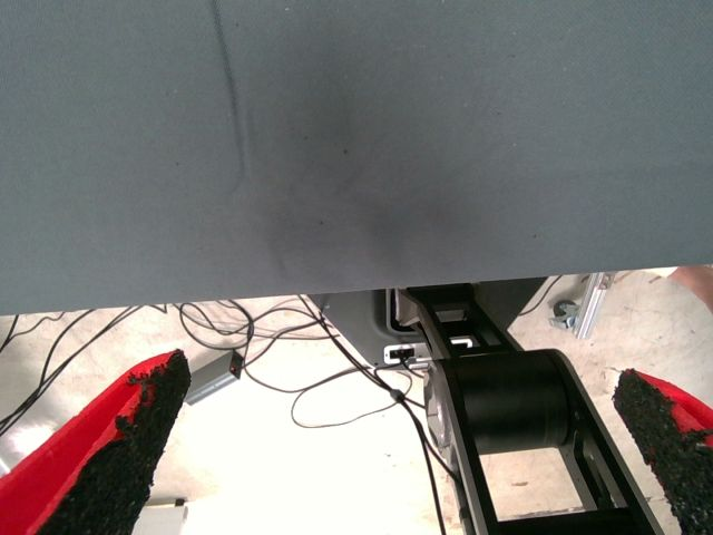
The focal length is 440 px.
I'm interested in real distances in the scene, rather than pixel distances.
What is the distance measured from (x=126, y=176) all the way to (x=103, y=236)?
3.5 centimetres

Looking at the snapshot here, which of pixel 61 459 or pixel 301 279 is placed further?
pixel 301 279

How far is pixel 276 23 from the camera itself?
0.543 feet

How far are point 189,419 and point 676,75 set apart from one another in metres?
1.650

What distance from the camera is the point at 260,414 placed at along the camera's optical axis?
1534 mm

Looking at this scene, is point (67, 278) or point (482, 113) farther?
point (67, 278)

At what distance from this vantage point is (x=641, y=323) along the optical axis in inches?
56.02

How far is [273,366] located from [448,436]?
1010 millimetres

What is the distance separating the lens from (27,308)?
224mm

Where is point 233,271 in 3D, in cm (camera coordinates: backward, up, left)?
(-22.2, 0.0, 6.7)

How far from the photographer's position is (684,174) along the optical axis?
21.7cm

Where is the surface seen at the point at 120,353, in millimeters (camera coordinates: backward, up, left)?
(-1339, -255, 757)

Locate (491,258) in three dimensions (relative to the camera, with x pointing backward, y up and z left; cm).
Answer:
(-23.4, 0.8, -6.9)

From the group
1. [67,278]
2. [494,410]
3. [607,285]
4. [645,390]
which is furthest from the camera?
[607,285]

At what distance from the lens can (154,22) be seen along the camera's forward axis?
0.161 metres

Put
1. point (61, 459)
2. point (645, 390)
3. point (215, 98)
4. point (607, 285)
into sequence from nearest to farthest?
1. point (61, 459)
2. point (645, 390)
3. point (215, 98)
4. point (607, 285)

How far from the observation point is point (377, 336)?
3.215ft

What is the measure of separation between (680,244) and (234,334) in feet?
4.126

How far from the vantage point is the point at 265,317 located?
131.2 centimetres

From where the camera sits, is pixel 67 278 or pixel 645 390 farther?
pixel 67 278

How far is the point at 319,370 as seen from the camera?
1.447m

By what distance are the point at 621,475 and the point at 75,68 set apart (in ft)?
1.713

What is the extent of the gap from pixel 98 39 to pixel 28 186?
0.075m
